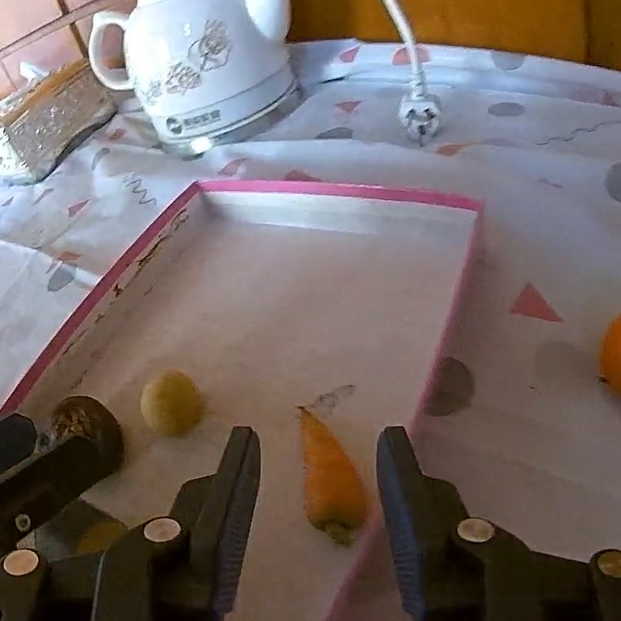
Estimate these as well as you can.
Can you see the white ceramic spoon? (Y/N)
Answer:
N
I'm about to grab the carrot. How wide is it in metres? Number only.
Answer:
0.019
